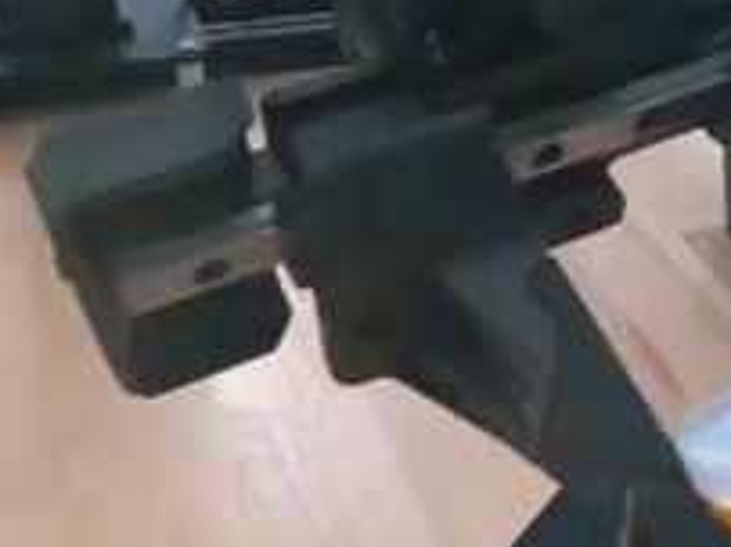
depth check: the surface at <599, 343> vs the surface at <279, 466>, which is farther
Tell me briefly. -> The surface at <279, 466>, it's more distant.
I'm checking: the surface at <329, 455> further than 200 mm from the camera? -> Yes
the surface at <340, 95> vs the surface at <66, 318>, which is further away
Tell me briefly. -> It would be the surface at <66, 318>.
